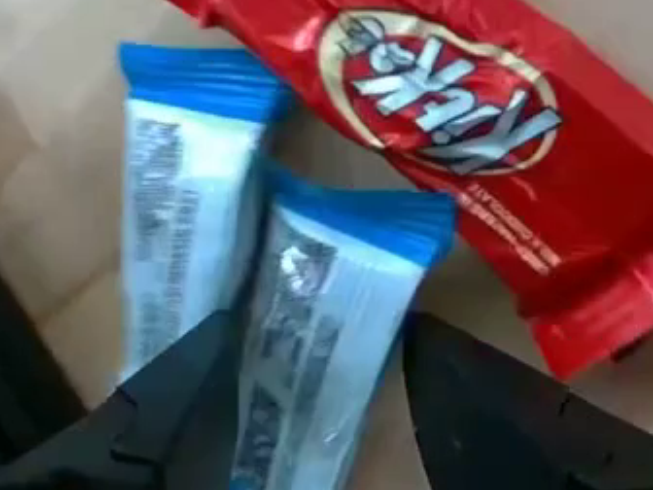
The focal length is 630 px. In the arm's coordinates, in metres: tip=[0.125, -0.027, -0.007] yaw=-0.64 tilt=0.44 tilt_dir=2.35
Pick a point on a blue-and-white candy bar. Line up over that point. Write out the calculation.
Blue-and-white candy bar: pixel (323, 312)
Going straight down, the gripper lands at: (324, 338)
Offset right in the image ≈ 0.003 m
Offset up in the image ≈ 0.008 m
Image right, in the arm's axes = (cos(yaw), sin(yaw)) = (cos(-0.64), sin(-0.64)) = (0.802, -0.597)
Image up, in the arm's axes = (-sin(yaw), cos(yaw)) = (0.597, 0.802)
Move = offset right × image right + offset up × image up = 0.003 × (0.802, -0.597) + 0.008 × (0.597, 0.802) = (0.007, 0.005) m
Target = tip + move = (0.125, -0.027) + (0.007, 0.005) = (0.132, -0.022) m
Length of the move = √(0.007² + 0.005²) = 0.009 m
Already lined up (within 0.02 m)? 0.009 < 0.02, so yes
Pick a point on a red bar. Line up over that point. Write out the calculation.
Red bar: pixel (465, 88)
Going straight down, the gripper lands at: (324, 338)
Offset right in the image ≈ 0.021 m
Offset up in the image ≈ 0.043 m
Image right, in the arm's axes = (cos(yaw), sin(yaw)) = (cos(-0.64), sin(-0.64)) = (0.802, -0.597)
Image up, in the arm's axes = (-sin(yaw), cos(yaw)) = (0.597, 0.802)
Move = offset right × image right + offset up × image up = 0.021 × (0.802, -0.597) + 0.043 × (0.597, 0.802) = (0.043, 0.022) m
Target = tip + move = (0.125, -0.027) + (0.043, 0.022) = (0.168, -0.005) m
Length of the move = √(0.043² + 0.022²) = 0.048 m
Already lined up (within 0.02 m)? 0.048 ≥ 0.02, so no
